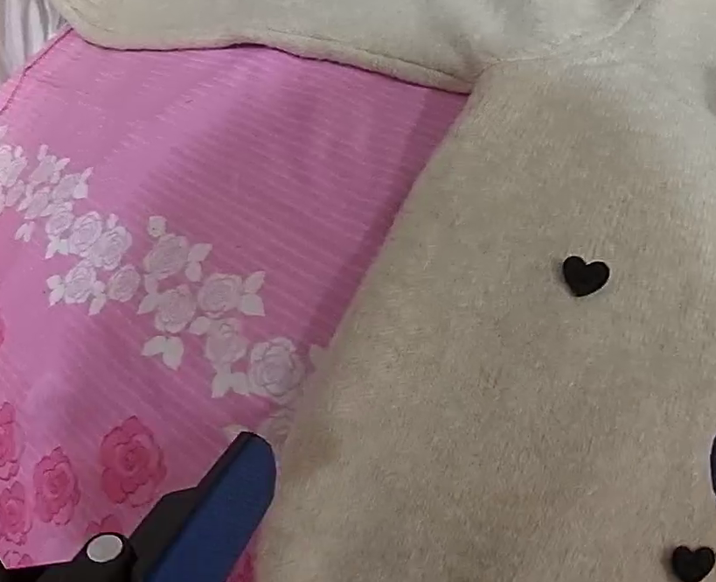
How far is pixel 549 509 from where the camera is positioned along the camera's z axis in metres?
0.18

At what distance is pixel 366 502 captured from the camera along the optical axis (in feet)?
0.62

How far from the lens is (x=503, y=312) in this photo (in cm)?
21.4

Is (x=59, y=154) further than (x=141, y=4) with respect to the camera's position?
No

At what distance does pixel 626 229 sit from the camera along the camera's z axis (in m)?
0.22

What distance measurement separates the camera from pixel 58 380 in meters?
0.25

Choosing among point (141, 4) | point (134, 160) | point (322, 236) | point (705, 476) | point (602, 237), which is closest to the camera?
point (705, 476)

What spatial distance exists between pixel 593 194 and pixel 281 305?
0.15 meters

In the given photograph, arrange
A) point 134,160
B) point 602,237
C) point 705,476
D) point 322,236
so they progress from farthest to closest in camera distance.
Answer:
point 134,160 > point 322,236 > point 602,237 > point 705,476

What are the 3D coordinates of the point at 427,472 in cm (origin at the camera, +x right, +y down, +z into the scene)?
(2.4, 6.8, 19.4)

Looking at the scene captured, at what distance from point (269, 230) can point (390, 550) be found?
0.16 m

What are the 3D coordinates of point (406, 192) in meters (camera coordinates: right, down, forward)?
(0.023, -0.048, 0.259)

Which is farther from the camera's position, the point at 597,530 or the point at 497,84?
the point at 497,84

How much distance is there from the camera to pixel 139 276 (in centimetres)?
26.3

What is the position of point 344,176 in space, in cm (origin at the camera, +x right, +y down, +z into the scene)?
(-0.8, -5.8, 27.0)

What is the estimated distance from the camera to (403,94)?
0.29 meters

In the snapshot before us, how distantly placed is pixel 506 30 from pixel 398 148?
106mm

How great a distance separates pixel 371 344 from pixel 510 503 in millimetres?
82

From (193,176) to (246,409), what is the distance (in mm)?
135

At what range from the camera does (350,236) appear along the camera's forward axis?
252mm

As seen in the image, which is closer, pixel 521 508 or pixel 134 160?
pixel 521 508

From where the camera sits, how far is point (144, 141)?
308mm

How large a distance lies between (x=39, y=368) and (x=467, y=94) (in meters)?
0.28
